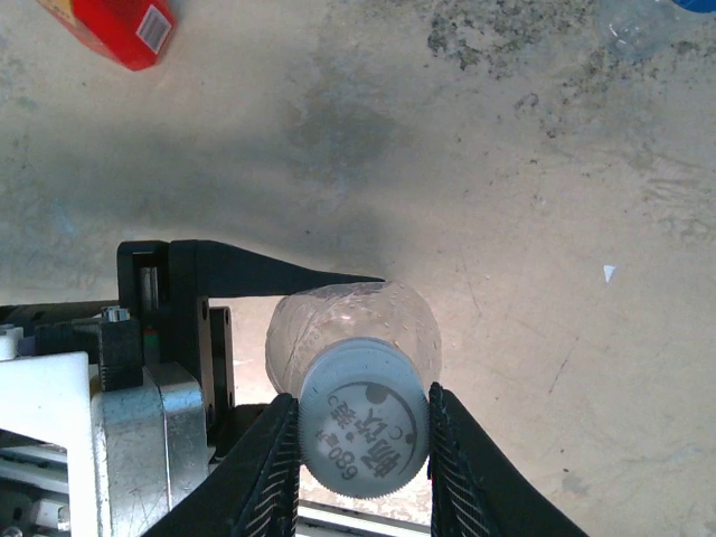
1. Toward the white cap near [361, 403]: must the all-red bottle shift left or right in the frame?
right
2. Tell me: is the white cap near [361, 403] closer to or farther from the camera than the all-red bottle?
closer
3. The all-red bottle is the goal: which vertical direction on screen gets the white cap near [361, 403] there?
up
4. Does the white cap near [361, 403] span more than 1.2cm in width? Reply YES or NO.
YES.
